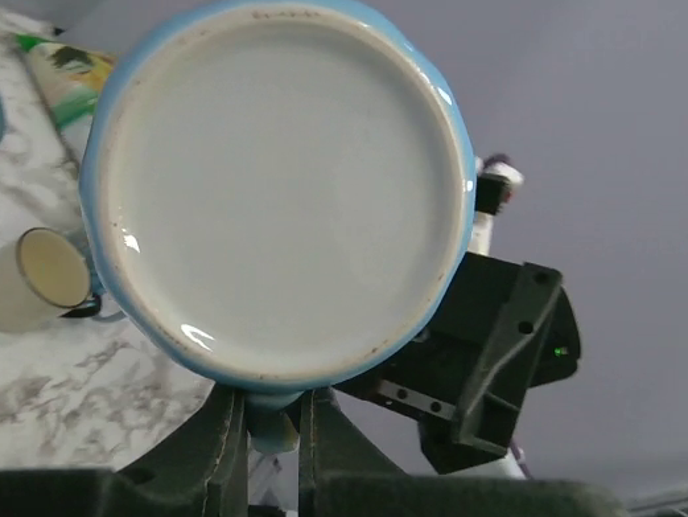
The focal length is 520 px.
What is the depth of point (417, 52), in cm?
9.6
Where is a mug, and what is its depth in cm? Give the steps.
Pixel: (276, 180)
Edge pixels: (139, 45), (417, 331)
Apparent size = √((417 - 139)² + (331 - 45)²) = 399 px
Real size ≈ 7.5 cm
Depth = focal length × real size / apparent size = 520 × 7.5 / 399 = 9.8 cm
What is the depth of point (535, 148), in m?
0.69
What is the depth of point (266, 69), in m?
0.09
